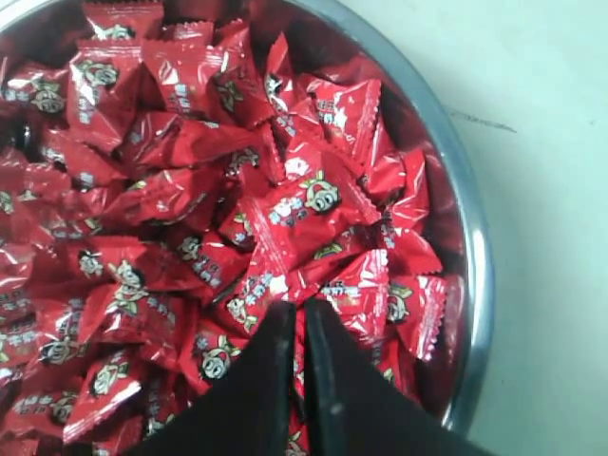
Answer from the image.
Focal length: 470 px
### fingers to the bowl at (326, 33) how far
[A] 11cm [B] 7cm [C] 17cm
[A]

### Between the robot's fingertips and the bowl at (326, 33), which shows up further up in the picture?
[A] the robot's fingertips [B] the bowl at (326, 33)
[B]

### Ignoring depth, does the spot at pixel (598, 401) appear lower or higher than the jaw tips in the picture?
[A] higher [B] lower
[B]

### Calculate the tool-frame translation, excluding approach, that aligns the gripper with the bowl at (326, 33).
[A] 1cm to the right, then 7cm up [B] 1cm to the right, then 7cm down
[A]

